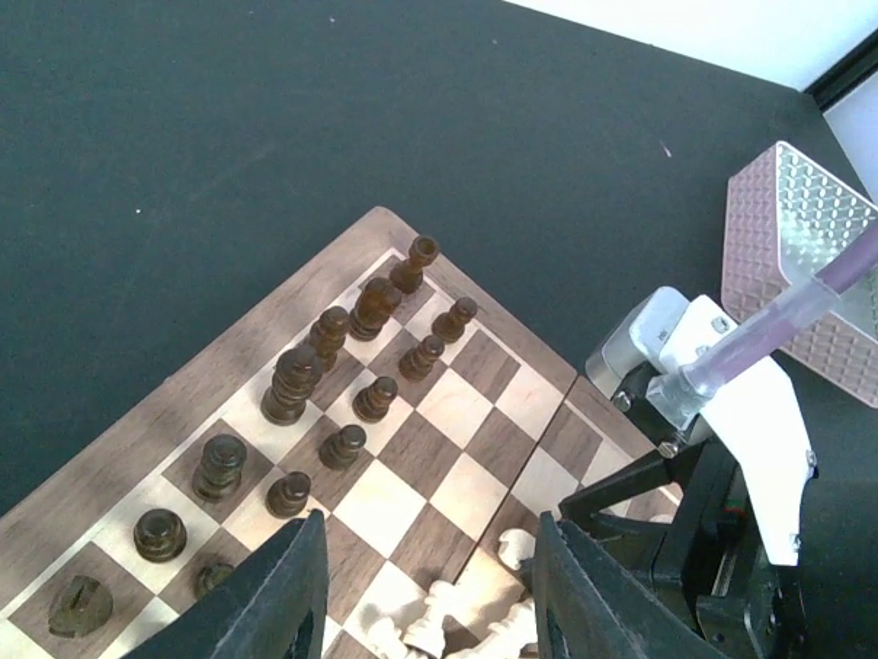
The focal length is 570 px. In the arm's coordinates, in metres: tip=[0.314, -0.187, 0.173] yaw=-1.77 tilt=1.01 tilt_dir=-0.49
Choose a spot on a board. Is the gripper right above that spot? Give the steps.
Board: pixel (480, 444)
Where the gripper would land: (266, 611)
Error right in the picture ≈ 0.084 m
Error up in the picture ≈ 0.074 m
Picture right, in the arm's axes = (cos(yaw), sin(yaw)) = (cos(-1.77), sin(-1.77)) = (-0.198, -0.980)
Picture up, in the arm's axes = (-sin(yaw), cos(yaw)) = (0.980, -0.198)
Move = error right * picture right + error up * picture up = 0.084 * (-0.198, -0.980) + 0.074 * (0.980, -0.198) = (0.056, -0.097) m
New position = tip + move = (0.314, -0.187) + (0.056, -0.097) = (0.370, -0.284) m
Distance to move = sqrt(0.056^2 + (-0.097)^2) = 0.112 m
Lined up (within 0.02 m)? 0.112 >= 0.02, so no
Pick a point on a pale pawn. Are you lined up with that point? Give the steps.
Pale pawn: pixel (425, 633)
Where the gripper would land: (266, 611)
Error right in the picture ≈ 0.053 m
Error up in the picture ≈ -0.008 m
Picture right, in the arm's axes = (cos(yaw), sin(yaw)) = (cos(-1.77), sin(-1.77)) = (-0.198, -0.980)
Picture up, in the arm's axes = (-sin(yaw), cos(yaw)) = (0.980, -0.198)
Move = error right * picture right + error up * picture up = 0.053 * (-0.198, -0.980) + (-0.008) * (0.980, -0.198) = (-0.018, -0.050) m
New position = tip + move = (0.314, -0.187) + (-0.018, -0.050) = (0.296, -0.237) m
Distance to move = sqrt((-0.018)^2 + (-0.050)^2) = 0.053 m
Lined up (within 0.02 m)? 0.053 >= 0.02, so no
